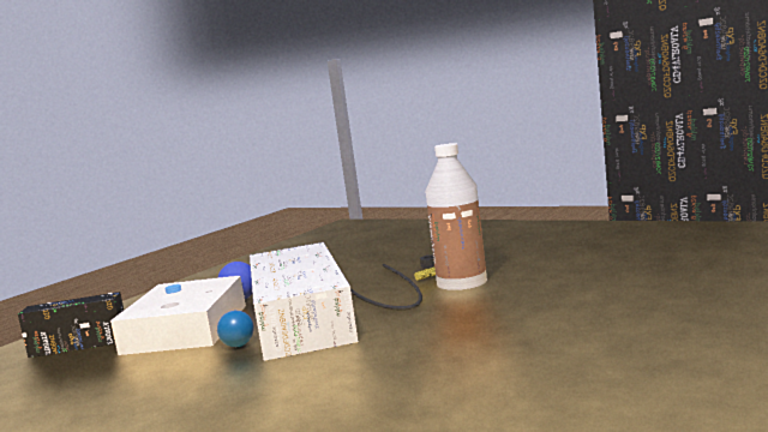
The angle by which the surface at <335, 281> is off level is 1 degree.
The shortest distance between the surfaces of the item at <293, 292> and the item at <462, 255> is 13.7 cm.
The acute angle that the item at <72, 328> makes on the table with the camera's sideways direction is 7 degrees.
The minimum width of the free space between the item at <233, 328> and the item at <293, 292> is 0.6 cm.
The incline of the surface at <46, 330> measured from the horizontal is 90 degrees.
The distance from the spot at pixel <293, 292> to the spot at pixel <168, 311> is 18.0 cm.
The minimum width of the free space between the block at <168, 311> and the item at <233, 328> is 1.4 cm.
